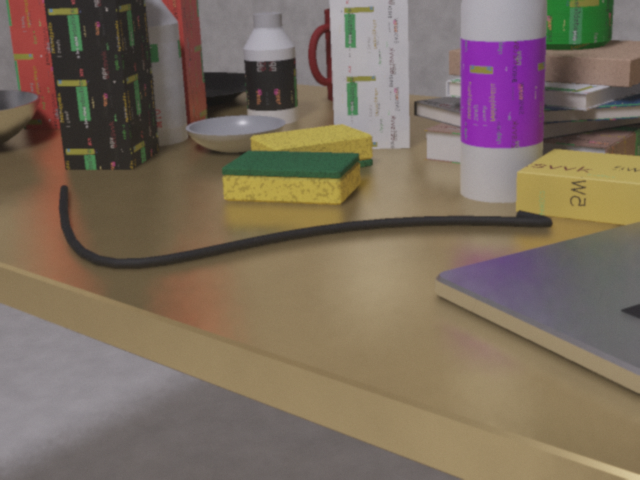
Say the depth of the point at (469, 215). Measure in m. 0.67 meters
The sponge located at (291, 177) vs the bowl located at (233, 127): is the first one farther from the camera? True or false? false
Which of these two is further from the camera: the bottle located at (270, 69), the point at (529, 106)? the bottle located at (270, 69)
